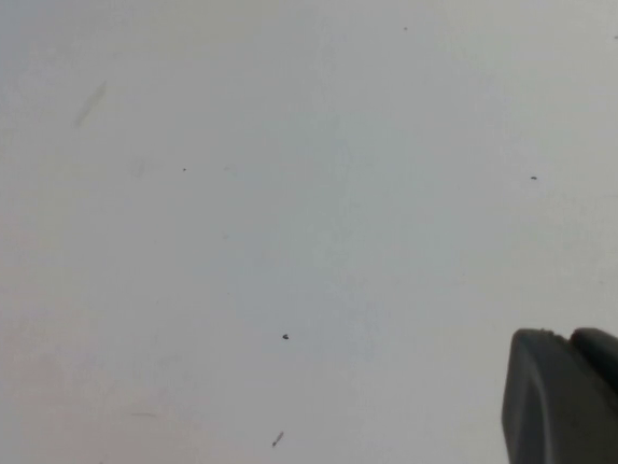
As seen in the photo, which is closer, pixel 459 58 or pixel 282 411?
pixel 282 411

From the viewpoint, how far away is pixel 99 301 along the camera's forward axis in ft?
0.957

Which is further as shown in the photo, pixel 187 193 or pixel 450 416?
pixel 187 193

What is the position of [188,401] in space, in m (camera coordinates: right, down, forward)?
(-0.046, 0.065, 0.251)

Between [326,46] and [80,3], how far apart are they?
0.213m

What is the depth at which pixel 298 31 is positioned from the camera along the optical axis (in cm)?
43.0

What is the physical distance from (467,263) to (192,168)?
0.512 feet

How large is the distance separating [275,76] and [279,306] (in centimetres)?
17.6

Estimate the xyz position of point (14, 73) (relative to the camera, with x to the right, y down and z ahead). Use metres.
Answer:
(-0.199, -0.107, 0.445)

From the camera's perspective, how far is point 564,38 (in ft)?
1.259

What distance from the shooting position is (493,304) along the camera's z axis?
0.853 ft

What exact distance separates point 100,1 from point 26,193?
0.211m

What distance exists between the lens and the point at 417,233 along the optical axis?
29.2 cm

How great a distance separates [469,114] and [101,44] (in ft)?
0.857

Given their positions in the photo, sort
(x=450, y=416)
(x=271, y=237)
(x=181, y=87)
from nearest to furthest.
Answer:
(x=450, y=416), (x=271, y=237), (x=181, y=87)

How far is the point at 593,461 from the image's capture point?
0.074m

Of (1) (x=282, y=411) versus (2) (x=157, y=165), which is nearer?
(1) (x=282, y=411)

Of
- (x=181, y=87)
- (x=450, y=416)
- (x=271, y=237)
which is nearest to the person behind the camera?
(x=450, y=416)

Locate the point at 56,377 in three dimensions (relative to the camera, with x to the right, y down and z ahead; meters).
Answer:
(-0.103, 0.060, 0.267)

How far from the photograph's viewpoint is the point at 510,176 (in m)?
0.309

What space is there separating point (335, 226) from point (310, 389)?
8.5 cm

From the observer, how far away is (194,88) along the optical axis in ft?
1.315

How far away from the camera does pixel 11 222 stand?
33.9 cm
